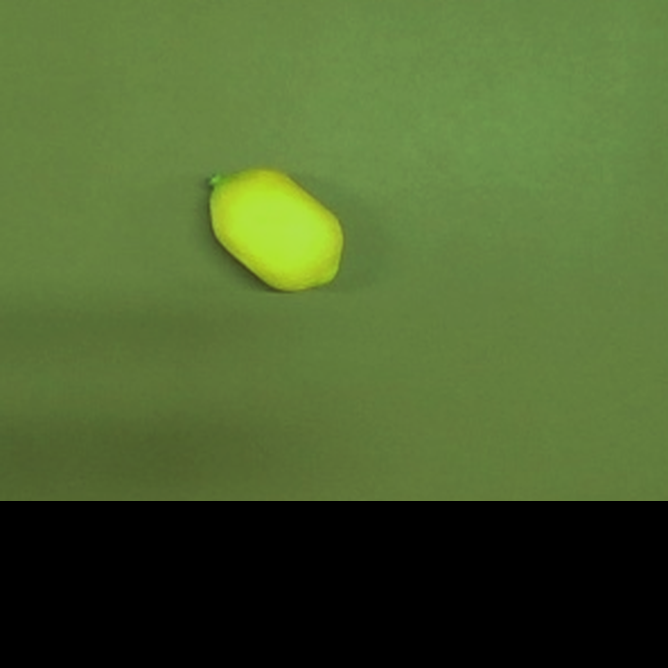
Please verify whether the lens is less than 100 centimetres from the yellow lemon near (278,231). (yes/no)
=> Yes.
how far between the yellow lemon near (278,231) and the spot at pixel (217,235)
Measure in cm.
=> 4.6 centimetres.
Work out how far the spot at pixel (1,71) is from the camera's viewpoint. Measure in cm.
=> 53.9 centimetres.
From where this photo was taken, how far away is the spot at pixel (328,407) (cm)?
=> 55.7 centimetres.
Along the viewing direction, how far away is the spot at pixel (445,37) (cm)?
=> 54.7 centimetres.
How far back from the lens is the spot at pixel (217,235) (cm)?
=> 51.7 centimetres.
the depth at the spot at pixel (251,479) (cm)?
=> 55.8 centimetres.
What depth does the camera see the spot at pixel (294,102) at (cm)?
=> 54.6 centimetres.
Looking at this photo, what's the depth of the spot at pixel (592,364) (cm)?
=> 56.1 centimetres.
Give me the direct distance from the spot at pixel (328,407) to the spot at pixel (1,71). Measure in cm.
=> 29.3 centimetres.
